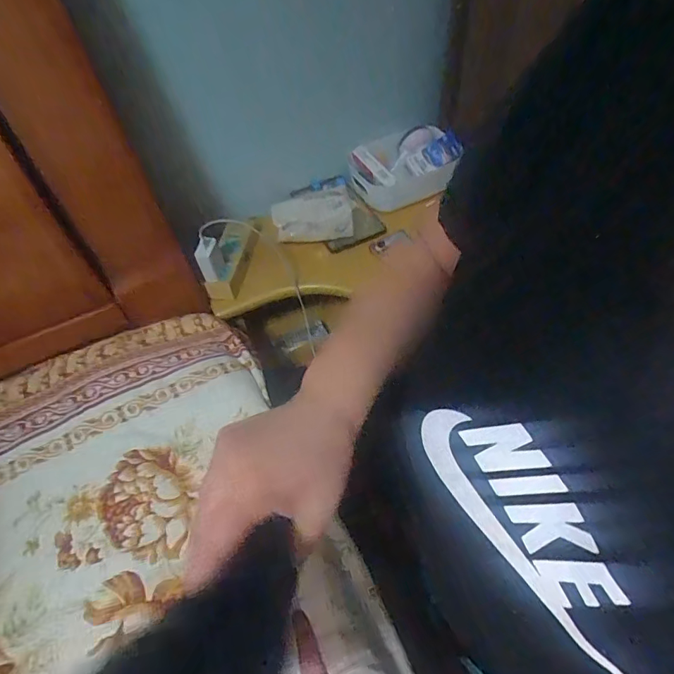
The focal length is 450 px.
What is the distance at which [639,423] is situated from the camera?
19.5 centimetres

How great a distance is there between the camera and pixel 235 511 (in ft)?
0.753

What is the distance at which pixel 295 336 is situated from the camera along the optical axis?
911 mm

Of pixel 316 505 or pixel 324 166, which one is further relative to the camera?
pixel 324 166

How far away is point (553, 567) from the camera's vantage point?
20.9cm

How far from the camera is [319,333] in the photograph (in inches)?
36.53

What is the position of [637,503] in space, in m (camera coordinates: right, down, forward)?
(0.126, 0.070, 0.189)

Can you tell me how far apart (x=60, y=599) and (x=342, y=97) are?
83.2cm

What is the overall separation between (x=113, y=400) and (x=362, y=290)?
1.465 feet

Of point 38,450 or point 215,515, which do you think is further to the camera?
point 38,450

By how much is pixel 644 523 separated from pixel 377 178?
75.4 centimetres

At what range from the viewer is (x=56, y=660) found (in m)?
0.458

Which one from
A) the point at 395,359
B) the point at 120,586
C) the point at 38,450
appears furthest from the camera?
the point at 38,450

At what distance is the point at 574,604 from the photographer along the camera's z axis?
0.199 meters

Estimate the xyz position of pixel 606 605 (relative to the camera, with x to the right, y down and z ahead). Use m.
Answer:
(0.113, 0.112, 0.188)

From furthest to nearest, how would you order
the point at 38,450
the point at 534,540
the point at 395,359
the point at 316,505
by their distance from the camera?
the point at 38,450, the point at 395,359, the point at 316,505, the point at 534,540

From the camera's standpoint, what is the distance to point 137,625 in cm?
47.1

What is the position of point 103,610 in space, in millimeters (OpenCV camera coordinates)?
(-250, 292, 481)

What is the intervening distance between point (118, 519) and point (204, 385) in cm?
18.8

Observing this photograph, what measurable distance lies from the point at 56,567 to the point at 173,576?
134 mm

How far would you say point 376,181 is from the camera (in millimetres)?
840
